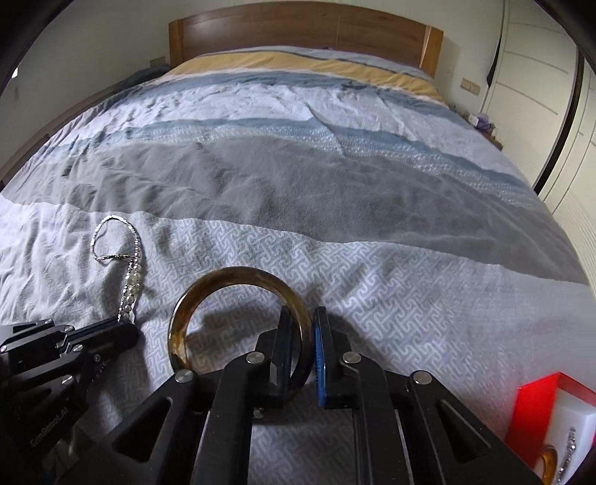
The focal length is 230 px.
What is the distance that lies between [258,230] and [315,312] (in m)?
0.069

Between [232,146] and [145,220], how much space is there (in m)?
0.136

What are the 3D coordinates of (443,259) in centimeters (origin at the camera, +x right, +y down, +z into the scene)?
(10.0, 0.4, 14.3)

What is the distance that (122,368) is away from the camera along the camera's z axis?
0.087 metres

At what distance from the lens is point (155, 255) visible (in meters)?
0.135

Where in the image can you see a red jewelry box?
(532, 402)

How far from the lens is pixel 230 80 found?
22.80 inches

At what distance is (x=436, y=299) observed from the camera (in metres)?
0.123

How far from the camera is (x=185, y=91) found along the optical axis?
520 mm

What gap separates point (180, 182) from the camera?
0.617ft

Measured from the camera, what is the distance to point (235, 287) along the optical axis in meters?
0.124

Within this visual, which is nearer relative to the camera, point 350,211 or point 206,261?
point 206,261

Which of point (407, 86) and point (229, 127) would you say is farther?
point (407, 86)

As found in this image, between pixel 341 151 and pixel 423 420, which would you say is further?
pixel 341 151

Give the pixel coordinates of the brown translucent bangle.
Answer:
(238, 294)

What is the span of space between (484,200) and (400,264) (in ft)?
0.635

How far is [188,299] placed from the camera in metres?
0.107

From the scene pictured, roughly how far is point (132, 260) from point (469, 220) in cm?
28.6

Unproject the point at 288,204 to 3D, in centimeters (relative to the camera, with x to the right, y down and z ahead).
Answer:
(-1.1, -3.7, 17.0)
